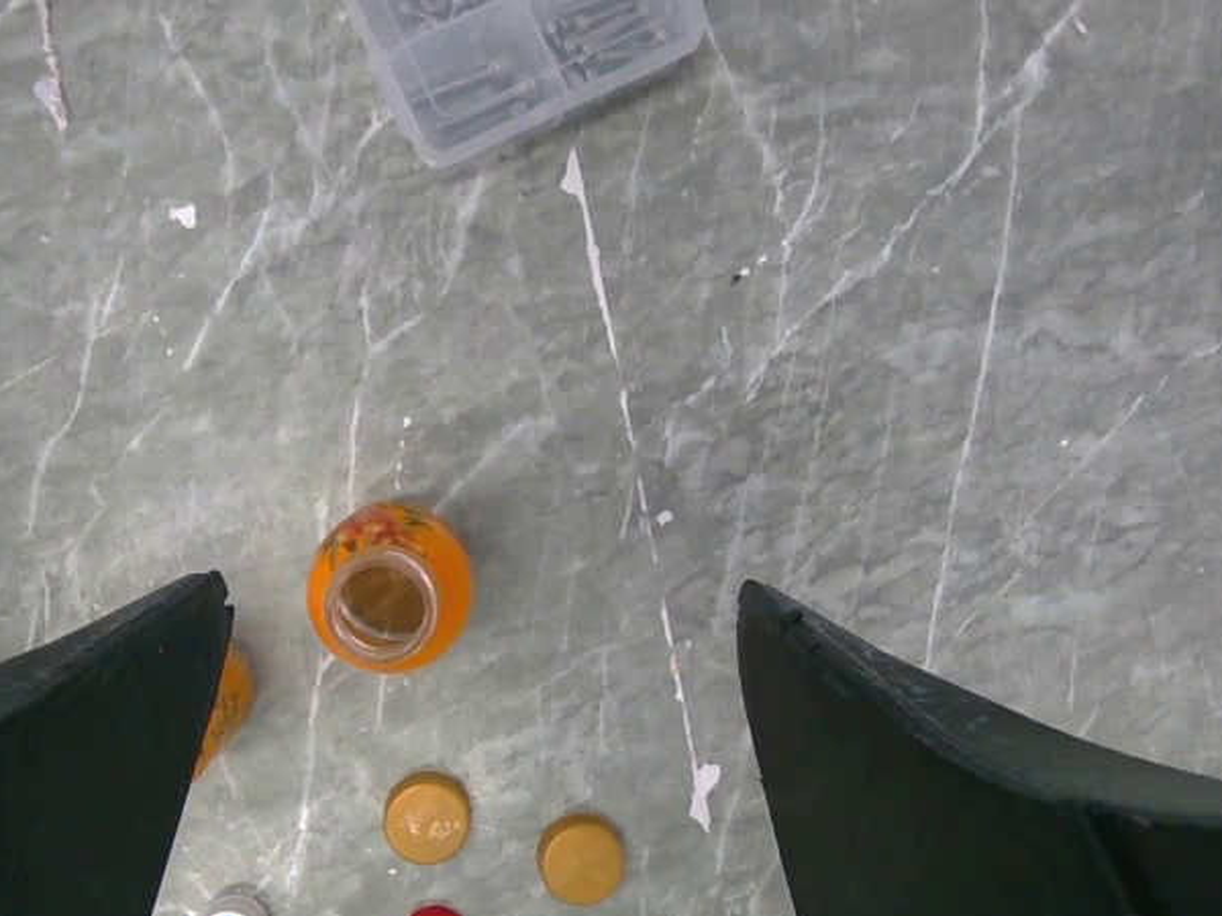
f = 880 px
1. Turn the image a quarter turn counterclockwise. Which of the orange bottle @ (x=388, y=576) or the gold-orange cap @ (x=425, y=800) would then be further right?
the gold-orange cap
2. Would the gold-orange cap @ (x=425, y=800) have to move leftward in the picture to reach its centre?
no
